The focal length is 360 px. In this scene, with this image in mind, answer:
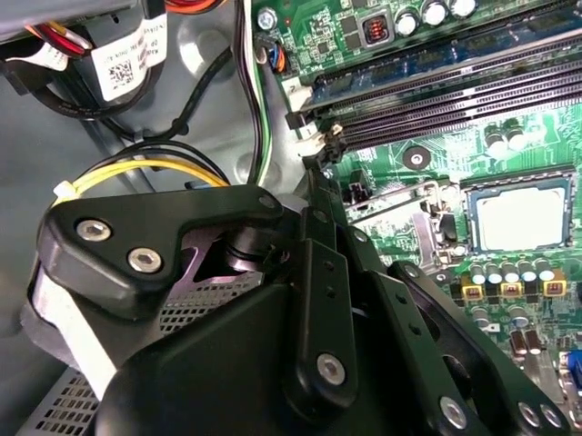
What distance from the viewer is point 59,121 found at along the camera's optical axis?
174mm

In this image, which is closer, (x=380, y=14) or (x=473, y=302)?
(x=380, y=14)

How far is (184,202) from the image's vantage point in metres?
0.10

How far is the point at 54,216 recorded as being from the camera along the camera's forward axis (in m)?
0.07

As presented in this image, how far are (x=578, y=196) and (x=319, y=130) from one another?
0.370ft

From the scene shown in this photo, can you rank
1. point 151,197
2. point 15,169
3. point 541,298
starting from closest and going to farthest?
point 151,197
point 15,169
point 541,298

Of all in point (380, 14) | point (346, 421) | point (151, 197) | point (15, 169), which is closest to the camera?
point (346, 421)

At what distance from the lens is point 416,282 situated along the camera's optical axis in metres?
0.12

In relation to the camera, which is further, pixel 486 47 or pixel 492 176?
pixel 492 176

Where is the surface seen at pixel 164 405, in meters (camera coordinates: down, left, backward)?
(0.027, 0.018, -0.051)

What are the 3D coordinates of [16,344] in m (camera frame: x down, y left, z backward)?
(0.052, 0.111, -0.144)

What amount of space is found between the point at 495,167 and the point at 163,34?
136 mm

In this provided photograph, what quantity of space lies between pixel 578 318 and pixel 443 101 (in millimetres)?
147

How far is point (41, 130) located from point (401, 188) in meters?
0.17

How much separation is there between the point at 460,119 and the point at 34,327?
5.92 inches

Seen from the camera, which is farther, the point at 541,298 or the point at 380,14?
the point at 541,298

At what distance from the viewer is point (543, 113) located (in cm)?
13.4

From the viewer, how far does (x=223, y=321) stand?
0.231 ft

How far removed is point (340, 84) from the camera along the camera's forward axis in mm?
127

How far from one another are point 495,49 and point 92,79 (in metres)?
0.18

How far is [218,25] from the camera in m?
0.15

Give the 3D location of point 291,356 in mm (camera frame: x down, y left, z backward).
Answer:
(26, 0, -65)

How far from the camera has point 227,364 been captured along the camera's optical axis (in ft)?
0.20
